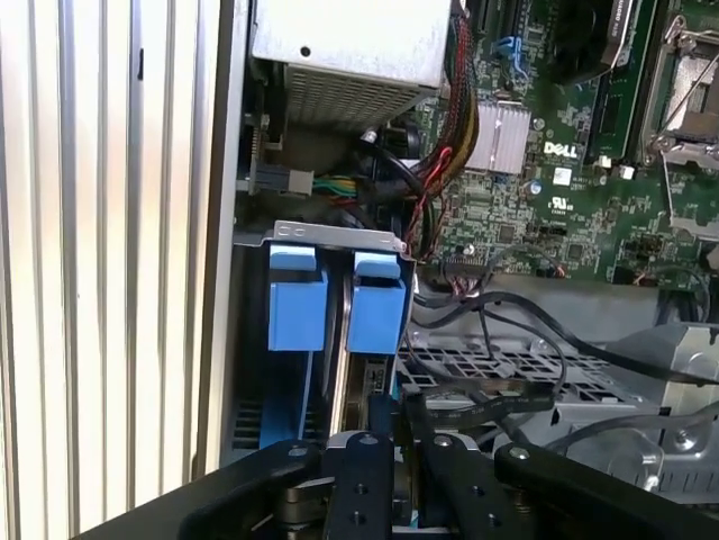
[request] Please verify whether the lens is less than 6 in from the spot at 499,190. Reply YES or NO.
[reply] NO
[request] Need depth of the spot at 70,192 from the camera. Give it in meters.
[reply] 0.286 m
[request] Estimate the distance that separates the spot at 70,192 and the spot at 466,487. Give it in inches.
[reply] 12.0 in
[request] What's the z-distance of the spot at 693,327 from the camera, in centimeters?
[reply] 26.7 cm
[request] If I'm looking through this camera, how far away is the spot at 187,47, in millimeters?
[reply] 288 mm
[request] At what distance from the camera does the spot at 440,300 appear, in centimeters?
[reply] 31.6 cm
